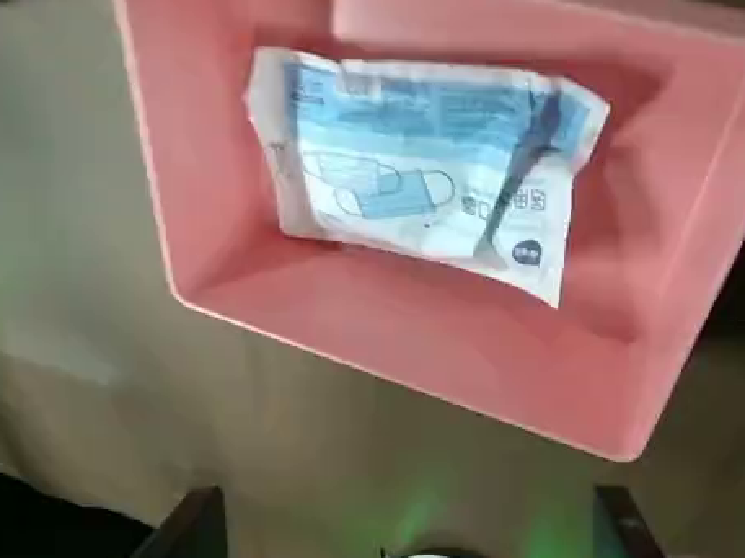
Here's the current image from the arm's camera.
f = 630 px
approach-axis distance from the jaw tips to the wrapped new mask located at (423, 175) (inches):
10
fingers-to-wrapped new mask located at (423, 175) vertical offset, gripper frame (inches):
up 3
